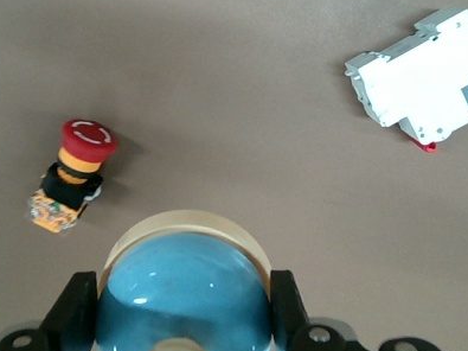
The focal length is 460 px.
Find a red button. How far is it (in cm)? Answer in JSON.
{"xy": [89, 140], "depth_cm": 30.4}
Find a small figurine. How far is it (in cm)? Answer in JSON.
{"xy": [71, 182], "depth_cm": 31.6}
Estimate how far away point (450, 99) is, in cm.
28.5
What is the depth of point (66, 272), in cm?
36.0
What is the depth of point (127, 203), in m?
0.34
